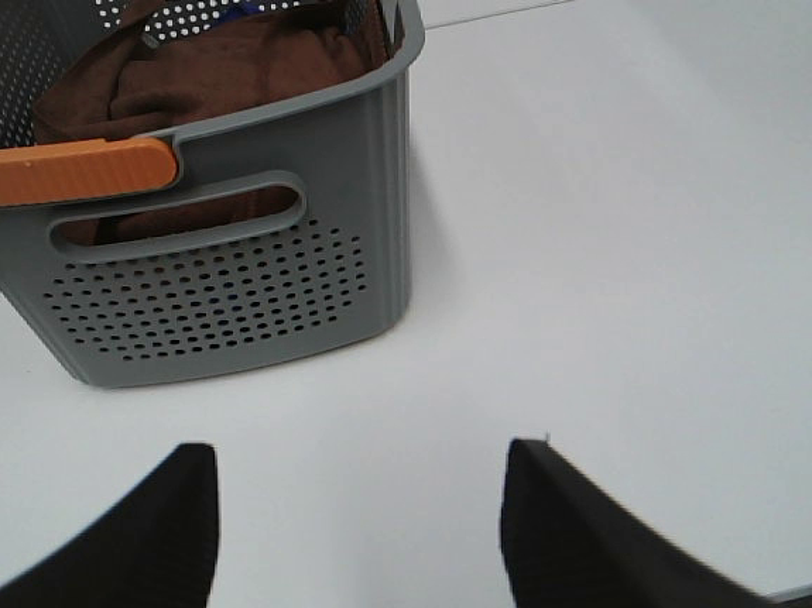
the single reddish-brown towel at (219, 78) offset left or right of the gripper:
8.1 cm left
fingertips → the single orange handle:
23.4 cm
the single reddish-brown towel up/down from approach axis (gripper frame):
5.1 cm up
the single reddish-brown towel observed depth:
43.9 cm
